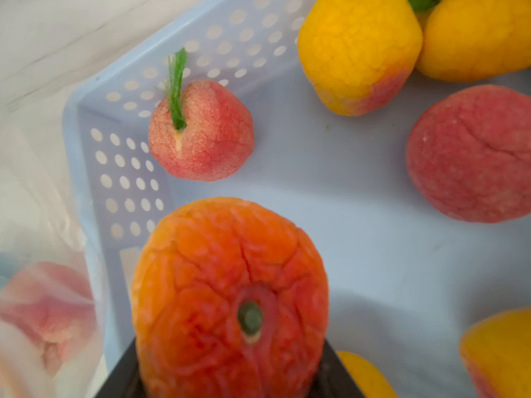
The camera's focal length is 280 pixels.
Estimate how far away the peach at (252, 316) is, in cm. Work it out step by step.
Real size ~ 4.6 cm
Edge pixels: (132, 316), (328, 316)
Size in pixels = 328 - 132 = 196 px
Distance from the camera = focal length * real size / size in pixels = 280 * 4.6 / 196 = 6.6 cm
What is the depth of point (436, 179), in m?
0.127
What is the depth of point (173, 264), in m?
0.063
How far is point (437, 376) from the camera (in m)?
0.149
